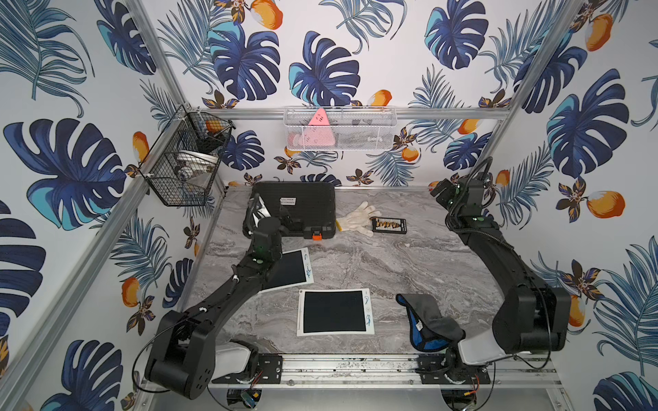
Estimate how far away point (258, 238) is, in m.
0.625
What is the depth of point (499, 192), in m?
1.033
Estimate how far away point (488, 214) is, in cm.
110.9
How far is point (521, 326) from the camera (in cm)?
44.3
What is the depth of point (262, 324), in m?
0.851
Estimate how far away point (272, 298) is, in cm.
90.7
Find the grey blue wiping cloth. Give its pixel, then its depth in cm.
(430, 330), 81.3 cm
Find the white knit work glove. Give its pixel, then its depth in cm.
(359, 219), 112.1 cm
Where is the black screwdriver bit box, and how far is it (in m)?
(399, 226), 1.084 m
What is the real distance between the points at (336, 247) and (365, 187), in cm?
40.1
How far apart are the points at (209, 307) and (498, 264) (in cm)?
56.9
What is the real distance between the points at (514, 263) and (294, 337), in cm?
64.8
